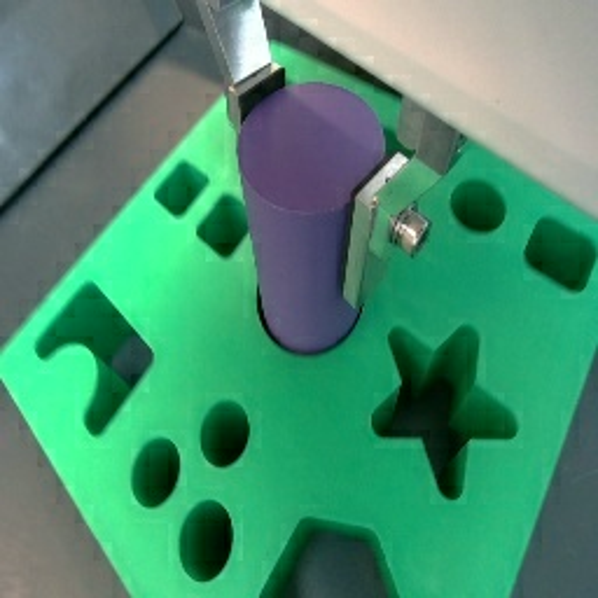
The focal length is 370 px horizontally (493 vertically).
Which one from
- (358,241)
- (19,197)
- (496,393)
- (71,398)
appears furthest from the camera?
(19,197)

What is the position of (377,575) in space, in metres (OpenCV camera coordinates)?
(0.041, 0.099, 0.173)

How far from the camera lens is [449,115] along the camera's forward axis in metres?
0.074

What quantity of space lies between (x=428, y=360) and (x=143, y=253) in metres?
0.155

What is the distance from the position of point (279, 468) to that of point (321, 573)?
58 millimetres

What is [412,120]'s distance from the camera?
10.4cm

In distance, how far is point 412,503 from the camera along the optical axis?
0.138 m

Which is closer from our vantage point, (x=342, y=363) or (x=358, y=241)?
(x=358, y=241)

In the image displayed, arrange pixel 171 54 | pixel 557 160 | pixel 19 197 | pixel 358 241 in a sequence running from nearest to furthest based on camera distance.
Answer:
pixel 557 160
pixel 358 241
pixel 19 197
pixel 171 54

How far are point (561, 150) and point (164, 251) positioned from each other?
0.593ft

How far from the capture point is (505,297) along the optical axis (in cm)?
16.4

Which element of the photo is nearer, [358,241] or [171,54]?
[358,241]

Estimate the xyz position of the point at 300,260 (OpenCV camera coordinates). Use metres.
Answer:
(0.003, -0.010, 0.126)

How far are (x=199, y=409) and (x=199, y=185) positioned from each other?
0.115m

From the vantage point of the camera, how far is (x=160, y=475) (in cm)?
17.4

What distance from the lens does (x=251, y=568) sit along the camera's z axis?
0.448 feet

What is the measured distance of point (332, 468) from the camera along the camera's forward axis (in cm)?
14.6

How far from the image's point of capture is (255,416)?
15.9cm

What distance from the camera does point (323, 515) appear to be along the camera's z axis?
140 mm

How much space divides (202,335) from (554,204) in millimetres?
181

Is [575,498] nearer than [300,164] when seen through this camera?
No

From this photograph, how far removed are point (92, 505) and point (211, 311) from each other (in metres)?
0.081

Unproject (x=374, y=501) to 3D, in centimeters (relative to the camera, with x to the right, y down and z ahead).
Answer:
(3.2, 5.8, 14.0)
